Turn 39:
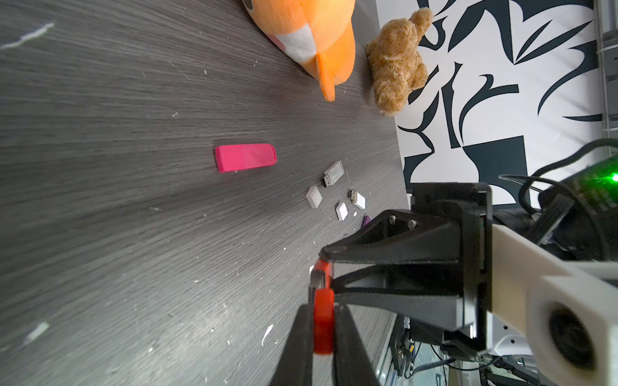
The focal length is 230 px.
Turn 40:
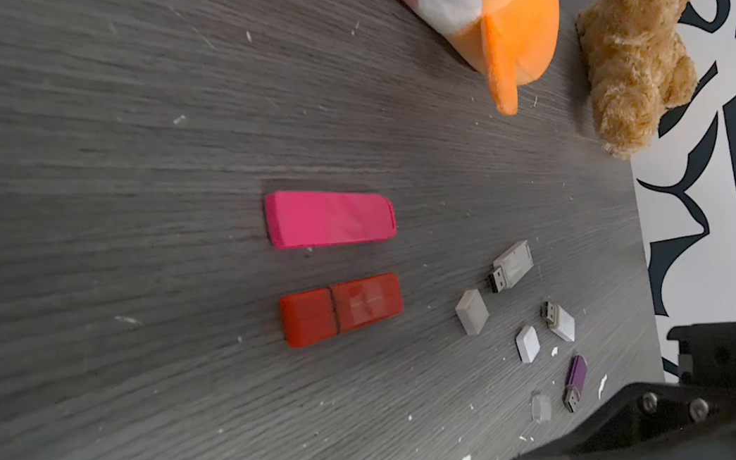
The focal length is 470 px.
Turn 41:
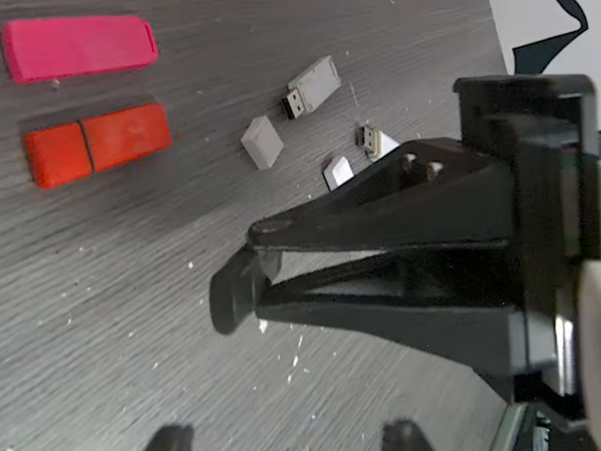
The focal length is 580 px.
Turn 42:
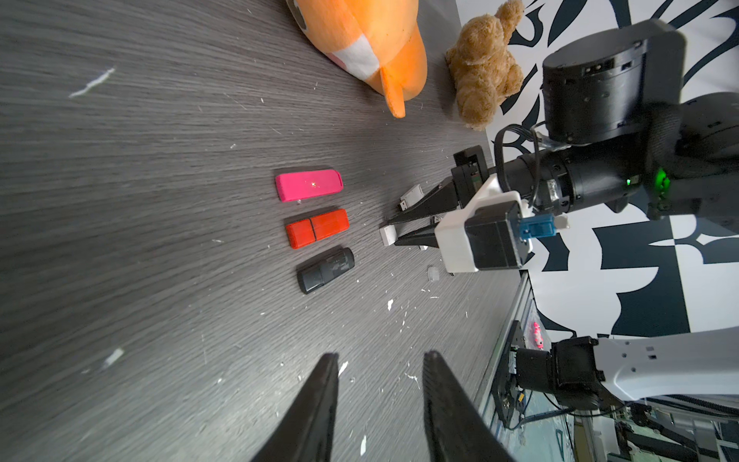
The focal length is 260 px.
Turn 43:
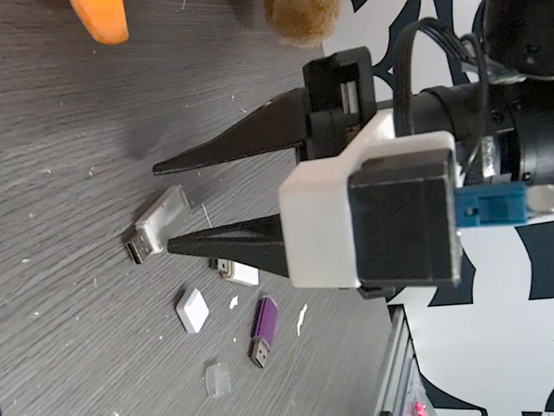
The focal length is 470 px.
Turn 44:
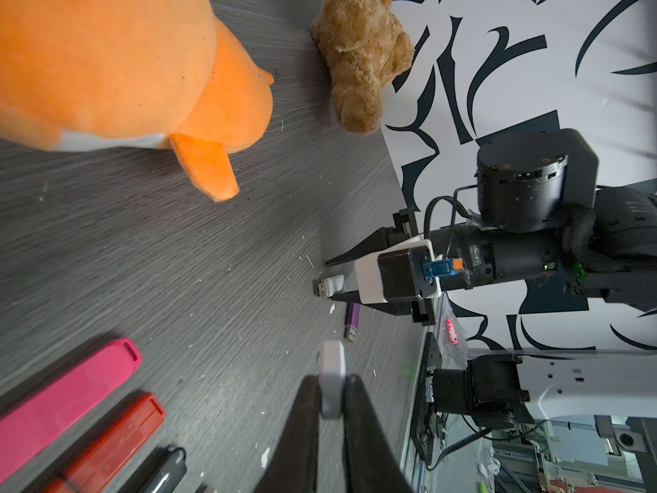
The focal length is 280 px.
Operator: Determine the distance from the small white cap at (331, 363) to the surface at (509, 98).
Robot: 0.615 metres
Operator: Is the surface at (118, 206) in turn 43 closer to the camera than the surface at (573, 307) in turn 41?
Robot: nope
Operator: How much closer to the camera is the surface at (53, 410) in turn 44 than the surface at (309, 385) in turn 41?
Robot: 0.173 metres
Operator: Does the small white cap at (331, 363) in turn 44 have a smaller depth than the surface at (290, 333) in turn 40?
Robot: yep
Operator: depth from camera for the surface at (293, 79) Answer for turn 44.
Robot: 0.323 metres
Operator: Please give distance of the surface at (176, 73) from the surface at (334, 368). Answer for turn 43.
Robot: 0.300 metres
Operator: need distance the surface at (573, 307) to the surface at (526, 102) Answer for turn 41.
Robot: 0.057 metres
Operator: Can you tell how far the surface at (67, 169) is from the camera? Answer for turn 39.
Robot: 0.111 metres
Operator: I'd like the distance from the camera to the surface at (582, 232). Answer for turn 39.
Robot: 0.141 metres
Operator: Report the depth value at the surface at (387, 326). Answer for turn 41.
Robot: 0.176 metres
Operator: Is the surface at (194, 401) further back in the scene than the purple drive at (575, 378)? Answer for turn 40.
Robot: nope
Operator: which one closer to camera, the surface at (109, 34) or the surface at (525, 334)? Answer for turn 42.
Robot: the surface at (109, 34)
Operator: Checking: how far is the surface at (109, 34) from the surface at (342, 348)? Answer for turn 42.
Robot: 0.221 metres
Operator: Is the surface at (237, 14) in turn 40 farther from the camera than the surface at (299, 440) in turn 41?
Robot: nope
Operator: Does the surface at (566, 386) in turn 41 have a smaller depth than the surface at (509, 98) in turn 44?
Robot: yep
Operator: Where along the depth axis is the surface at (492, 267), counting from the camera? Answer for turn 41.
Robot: 0.183 metres
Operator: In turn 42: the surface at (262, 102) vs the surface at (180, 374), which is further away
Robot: the surface at (262, 102)
